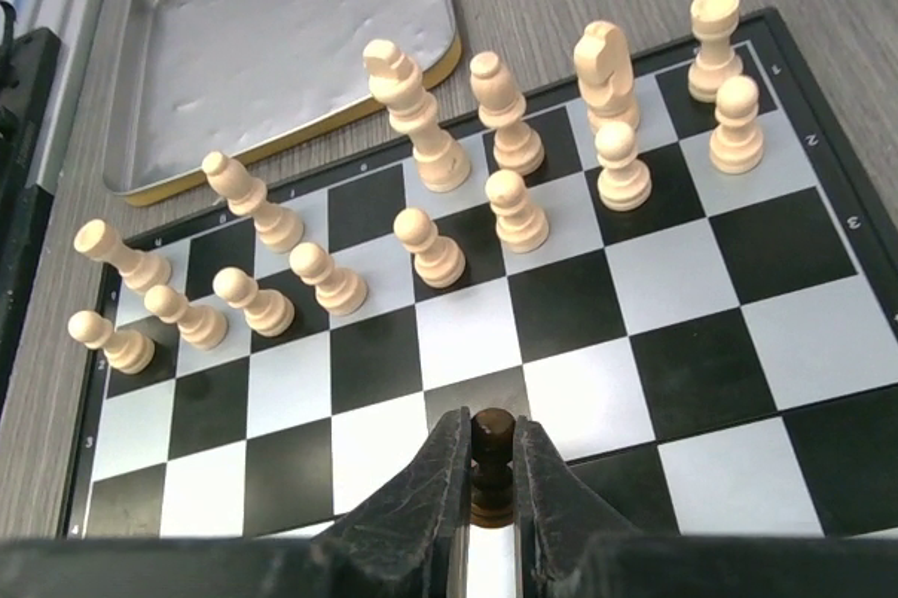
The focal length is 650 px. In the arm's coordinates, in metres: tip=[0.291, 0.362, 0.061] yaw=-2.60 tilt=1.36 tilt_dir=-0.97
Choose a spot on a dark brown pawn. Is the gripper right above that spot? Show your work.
Dark brown pawn: pixel (494, 423)
Spot straight below the gripper: (491, 431)
Offset right in the image: about 0.002 m
Offset up in the image: about 0.000 m
Image right, in the arm's axes = (cos(yaw), sin(yaw)) = (cos(-2.60), sin(-2.60)) = (-0.857, -0.516)
Image up, in the arm's axes = (-sin(yaw), cos(yaw)) = (0.516, -0.857)
Move = offset right * image right + offset up * image up = 0.002 * (-0.857, -0.516) + 0.000 * (0.516, -0.857) = (-0.002, -0.001) m
New position = tip + move = (0.291, 0.362) + (-0.002, -0.001) = (0.289, 0.361) m
Distance to move = sqrt((-0.002)^2 + (-0.001)^2) = 0.002 m
Lined up (within 0.02 m)? 0.002 < 0.02, so yes
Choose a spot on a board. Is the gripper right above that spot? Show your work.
Board: pixel (712, 335)
Spot straight below the gripper: (491, 431)
Offset right in the image: about 0.055 m
Offset up in the image: about 0.033 m
Image right, in the arm's axes = (cos(yaw), sin(yaw)) = (cos(-2.60), sin(-2.60)) = (-0.857, -0.516)
Image up, in the arm's axes = (-sin(yaw), cos(yaw)) = (0.516, -0.857)
Move = offset right * image right + offset up * image up = 0.055 * (-0.857, -0.516) + 0.033 * (0.516, -0.857) = (-0.030, -0.057) m
New position = tip + move = (0.291, 0.362) + (-0.030, -0.057) = (0.261, 0.305) m
Distance to move = sqrt((-0.030)^2 + (-0.057)^2) = 0.064 m
Lined up (within 0.02 m)? 0.064 >= 0.02, so no
